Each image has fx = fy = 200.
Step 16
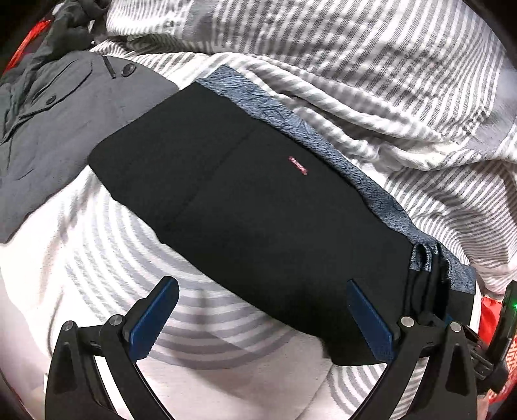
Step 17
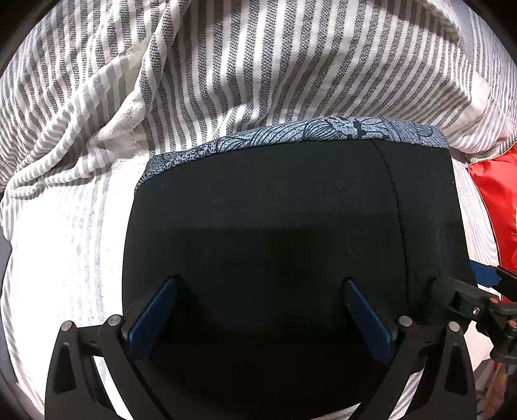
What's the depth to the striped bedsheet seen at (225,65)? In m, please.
0.127m or so.
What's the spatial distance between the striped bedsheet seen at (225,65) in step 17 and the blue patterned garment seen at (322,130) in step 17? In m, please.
They're about 0.095m apart.
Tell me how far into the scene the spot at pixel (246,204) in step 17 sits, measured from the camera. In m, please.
Somewhere near 0.120m.
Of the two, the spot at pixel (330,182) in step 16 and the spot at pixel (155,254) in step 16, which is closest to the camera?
The spot at pixel (155,254) in step 16 is in front.
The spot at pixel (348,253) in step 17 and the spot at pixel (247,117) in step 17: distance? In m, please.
Close to 0.148m.
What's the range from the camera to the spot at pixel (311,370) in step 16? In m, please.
Roughly 0.158m from the viewpoint.
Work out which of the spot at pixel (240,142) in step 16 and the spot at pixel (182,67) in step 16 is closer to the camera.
The spot at pixel (240,142) in step 16 is closer to the camera.
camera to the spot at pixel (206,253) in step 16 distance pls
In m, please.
Close to 0.148m.
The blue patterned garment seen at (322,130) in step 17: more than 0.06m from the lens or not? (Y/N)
Y.
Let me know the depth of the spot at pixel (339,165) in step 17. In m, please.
The depth is 0.123m.
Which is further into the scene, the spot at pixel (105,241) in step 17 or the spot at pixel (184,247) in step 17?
The farther one is the spot at pixel (105,241) in step 17.
